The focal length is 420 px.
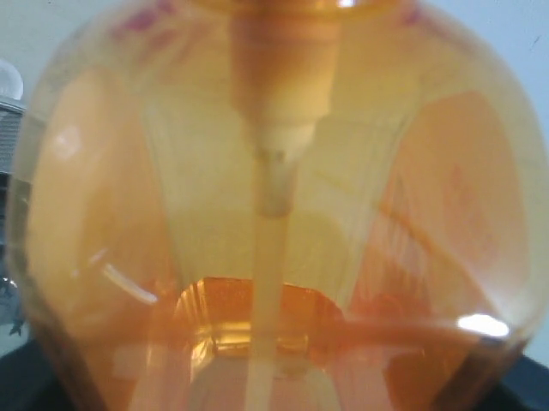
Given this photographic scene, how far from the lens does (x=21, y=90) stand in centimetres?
29.5

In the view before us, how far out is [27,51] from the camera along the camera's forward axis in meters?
0.32

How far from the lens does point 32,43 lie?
32.4 cm
